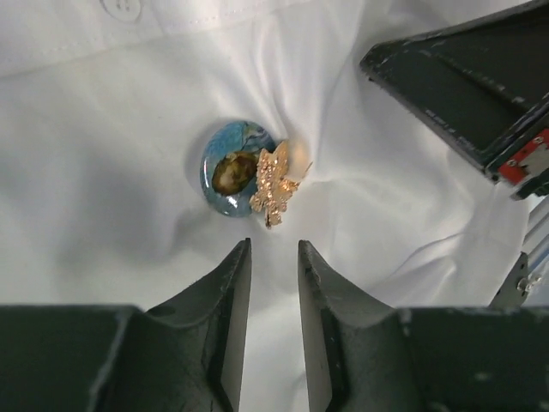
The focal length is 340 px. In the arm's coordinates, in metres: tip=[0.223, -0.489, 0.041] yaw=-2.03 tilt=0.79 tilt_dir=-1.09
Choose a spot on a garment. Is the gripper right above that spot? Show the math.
Garment: pixel (113, 103)
Going straight down, the gripper lands at: (246, 231)
Offset right in the image ≈ -0.055 m
Offset up in the image ≈ 0.062 m
Image right, in the arm's axes = (cos(yaw), sin(yaw)) = (cos(-2.03), sin(-2.03)) = (-0.443, -0.896)
Image up, in the arm's axes = (-sin(yaw), cos(yaw)) = (0.896, -0.443)
Move = offset right * image right + offset up * image up = -0.055 * (-0.443, -0.896) + 0.062 * (0.896, -0.443) = (0.080, 0.022) m
Goal = tip + move = (0.223, -0.489) + (0.080, 0.022) = (0.303, -0.467) m
Distance to move = sqrt(0.080^2 + 0.022^2) = 0.083 m
Lined up (within 0.02 m)? 0.083 >= 0.02, so no
